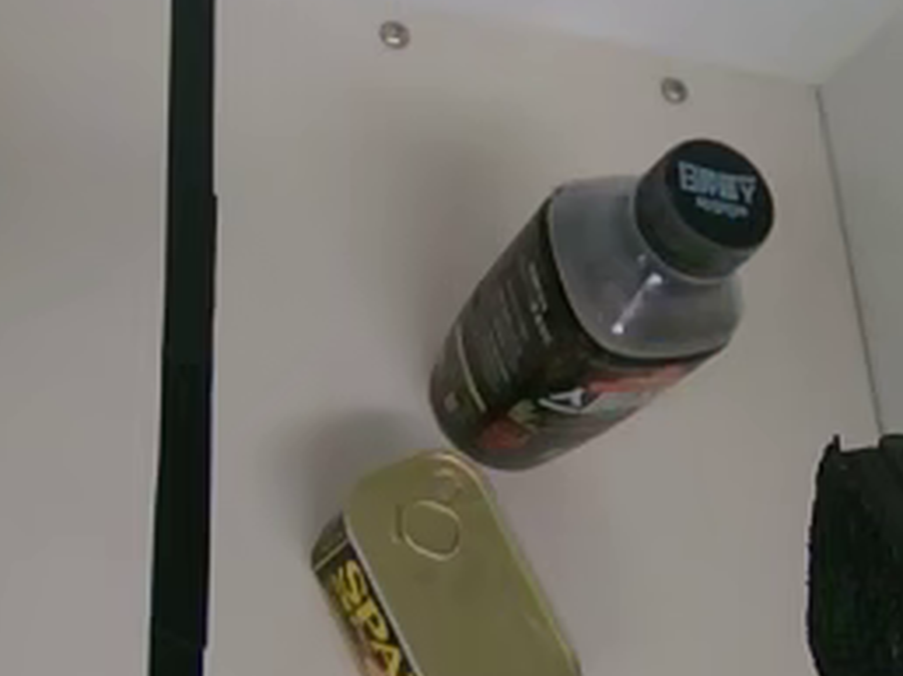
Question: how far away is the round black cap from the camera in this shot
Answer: 0.408 metres

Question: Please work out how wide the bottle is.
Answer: 0.071 metres

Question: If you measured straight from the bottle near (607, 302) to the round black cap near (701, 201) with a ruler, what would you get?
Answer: 0.044 metres

